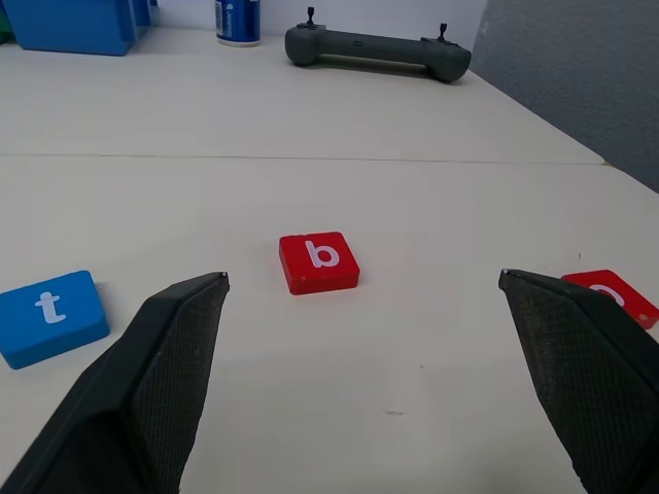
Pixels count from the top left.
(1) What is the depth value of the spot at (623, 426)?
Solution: 6.2 cm
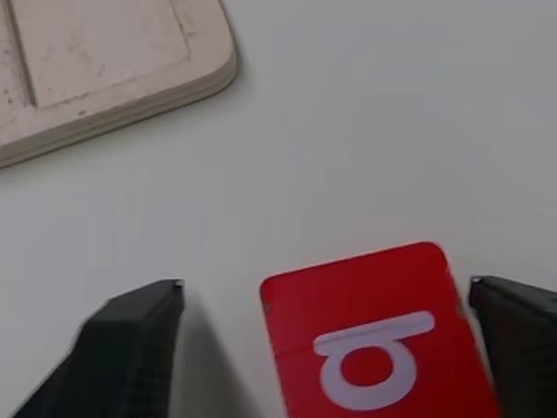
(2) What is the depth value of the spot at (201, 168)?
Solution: 12.6 cm
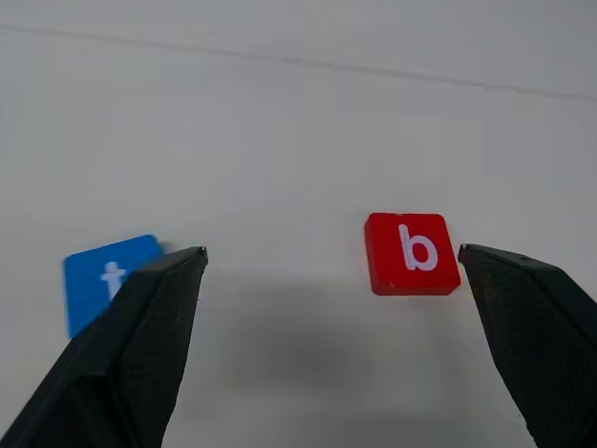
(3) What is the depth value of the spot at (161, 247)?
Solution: 14.1 cm
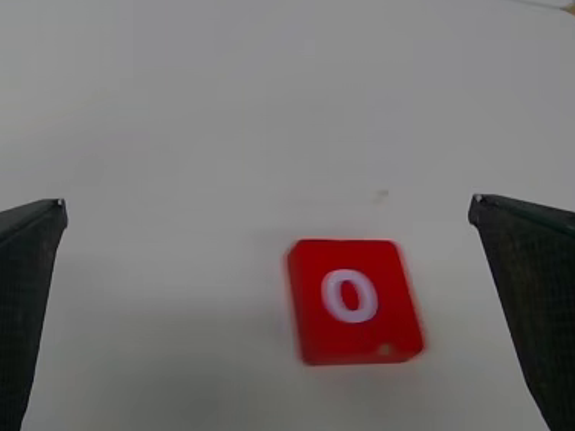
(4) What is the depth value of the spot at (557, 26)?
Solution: 29.9 cm
